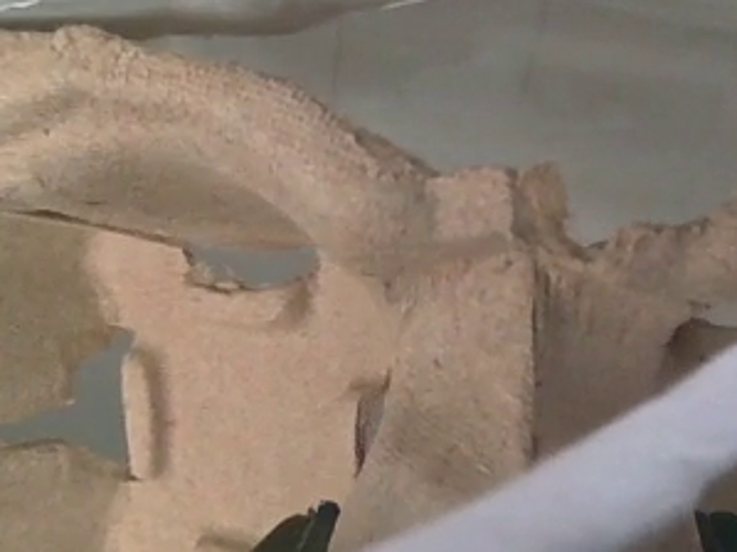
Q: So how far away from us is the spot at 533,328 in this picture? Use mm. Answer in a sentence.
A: The spot at 533,328 has a depth from the camera of 82 mm.
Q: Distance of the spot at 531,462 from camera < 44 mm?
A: No.
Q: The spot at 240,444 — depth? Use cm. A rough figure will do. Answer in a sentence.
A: The range from the camera to the spot at 240,444 is 13 cm.
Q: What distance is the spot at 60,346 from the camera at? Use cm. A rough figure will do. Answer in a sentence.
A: Looking through the camera, the spot at 60,346 is about 15 cm away.
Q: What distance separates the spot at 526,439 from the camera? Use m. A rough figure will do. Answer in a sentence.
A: Relative to the camera, the spot at 526,439 sits at a depth of 0.08 m.
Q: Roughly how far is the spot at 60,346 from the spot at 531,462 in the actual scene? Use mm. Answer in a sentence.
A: The estimated distance from the spot at 531,462 to the spot at 60,346 is 87 mm.
